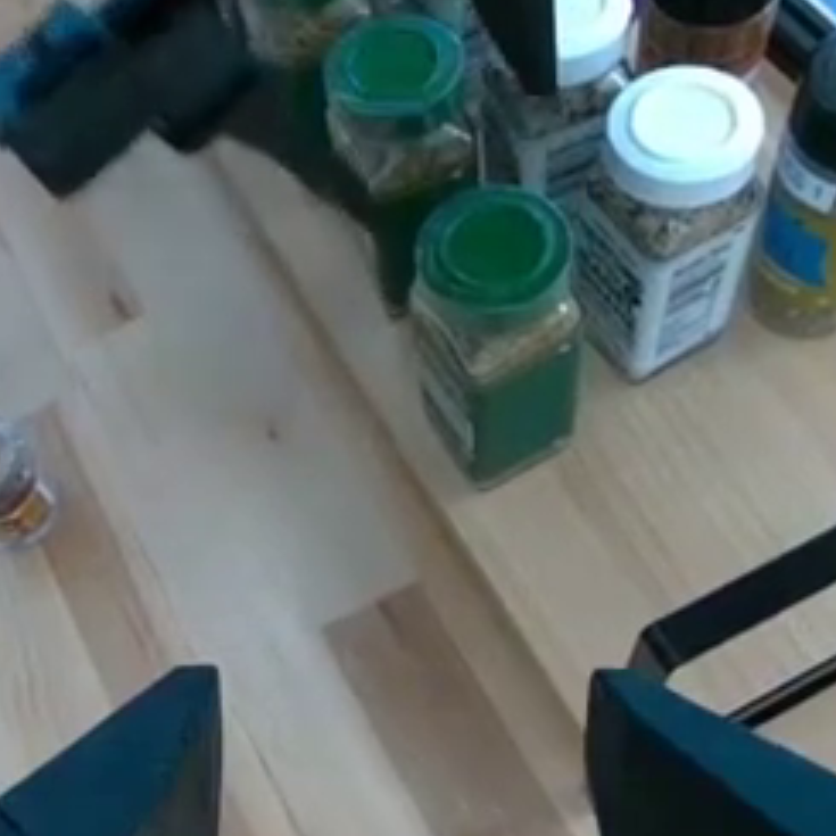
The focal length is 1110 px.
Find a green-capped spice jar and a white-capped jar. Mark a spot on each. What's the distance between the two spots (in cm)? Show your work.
Green-capped spice jar: at (496, 315), depth ≈ 31.2 cm
White-capped jar: at (670, 206), depth ≈ 32.4 cm
Difference in the image plane ≈ 6.4 cm
Depth difference = 32.4 - 31.2 = 1.2 cm
Straight-line distance = √(difference in the image plane² + depth difference²) = √(6.4² + 1.2²) = 6.5 cm
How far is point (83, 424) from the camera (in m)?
0.497
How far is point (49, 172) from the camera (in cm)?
23.9
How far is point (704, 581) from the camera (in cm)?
37.3
